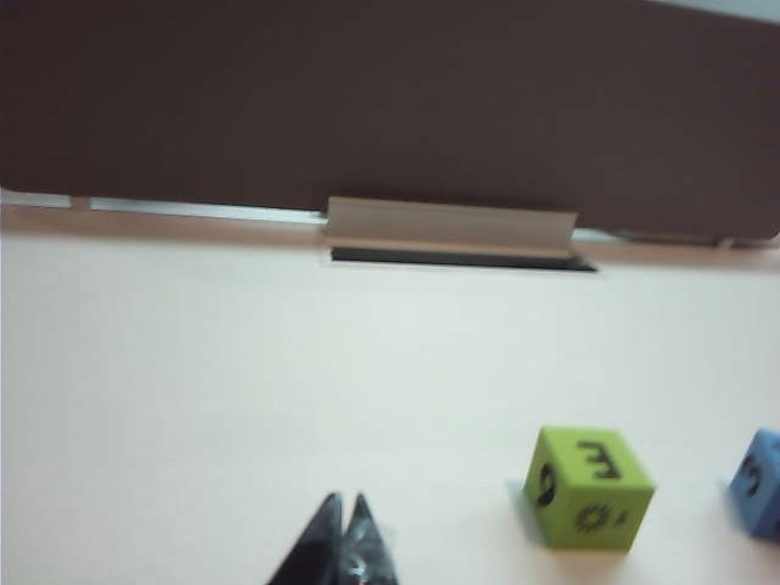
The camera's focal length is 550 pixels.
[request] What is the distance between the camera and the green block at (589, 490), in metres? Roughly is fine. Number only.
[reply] 0.31
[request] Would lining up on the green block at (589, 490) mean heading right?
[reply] yes
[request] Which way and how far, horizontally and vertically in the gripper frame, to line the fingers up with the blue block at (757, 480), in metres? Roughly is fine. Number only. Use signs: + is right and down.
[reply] [0.24, 0.20]
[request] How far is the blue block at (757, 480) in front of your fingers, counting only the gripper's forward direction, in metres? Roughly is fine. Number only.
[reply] 0.19
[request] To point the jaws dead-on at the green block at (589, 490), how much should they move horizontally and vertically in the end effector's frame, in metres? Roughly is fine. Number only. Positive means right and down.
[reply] [0.11, 0.17]
